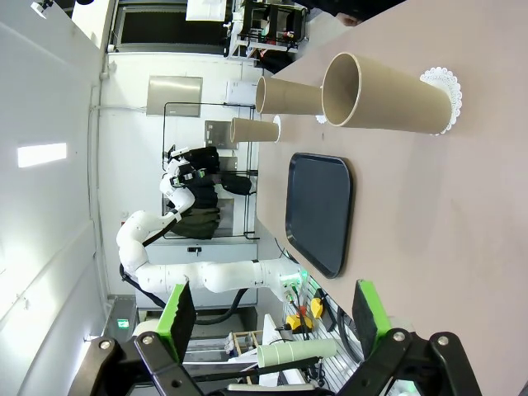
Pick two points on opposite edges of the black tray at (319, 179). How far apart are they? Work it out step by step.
Real size ~ 26.6 cm
Edges: (314, 265), (323, 156)
Size in the image = sqrt((323 - 314)**2 + (265 - 156)**2) = 109 px
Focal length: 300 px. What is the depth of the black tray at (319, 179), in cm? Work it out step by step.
Depth = focal length * real size / size in the image = 300 * 26.6 / 109 = 73.2 cm
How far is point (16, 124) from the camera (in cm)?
177.5
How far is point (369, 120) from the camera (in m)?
0.302
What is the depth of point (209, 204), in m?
4.289
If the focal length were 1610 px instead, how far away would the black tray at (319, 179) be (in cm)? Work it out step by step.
Depth = focal length * real size / size in the image = 1610 * 26.6 / 109 = 392.9 cm
